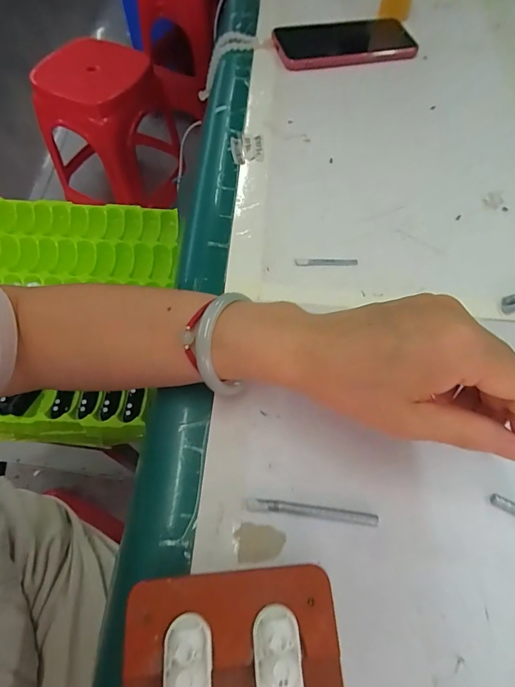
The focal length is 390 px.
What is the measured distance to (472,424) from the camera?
0.618ft

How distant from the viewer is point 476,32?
0.50 metres

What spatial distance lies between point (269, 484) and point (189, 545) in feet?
0.18

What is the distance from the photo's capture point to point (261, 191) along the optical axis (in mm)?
350

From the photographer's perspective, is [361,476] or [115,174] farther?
[115,174]

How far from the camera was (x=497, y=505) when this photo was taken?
0.23m

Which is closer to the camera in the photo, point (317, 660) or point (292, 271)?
point (317, 660)

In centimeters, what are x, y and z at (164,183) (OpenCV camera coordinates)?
(-34.1, -58.9, 144.3)

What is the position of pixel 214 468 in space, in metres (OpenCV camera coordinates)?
(-0.026, 0.075, 0.238)

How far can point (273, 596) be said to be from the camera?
0.19 meters

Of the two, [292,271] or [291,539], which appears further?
[292,271]

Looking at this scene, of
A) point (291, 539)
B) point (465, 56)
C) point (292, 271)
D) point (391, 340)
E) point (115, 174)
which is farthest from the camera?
point (115, 174)

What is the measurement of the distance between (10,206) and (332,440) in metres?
0.71

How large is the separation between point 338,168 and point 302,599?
1.126 ft

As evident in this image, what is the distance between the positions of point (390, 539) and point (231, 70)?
1.607 feet

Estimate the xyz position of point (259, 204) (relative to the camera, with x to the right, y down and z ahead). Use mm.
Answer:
(1, -121, 341)

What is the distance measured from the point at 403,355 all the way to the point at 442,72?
45.4 centimetres

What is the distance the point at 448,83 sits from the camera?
1.453 feet

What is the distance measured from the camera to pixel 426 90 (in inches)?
16.99

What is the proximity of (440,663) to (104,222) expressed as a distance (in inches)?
28.75

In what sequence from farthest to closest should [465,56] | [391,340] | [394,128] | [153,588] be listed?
1. [465,56]
2. [394,128]
3. [153,588]
4. [391,340]

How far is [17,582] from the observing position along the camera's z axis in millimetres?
332

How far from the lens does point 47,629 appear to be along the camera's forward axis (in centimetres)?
33.0
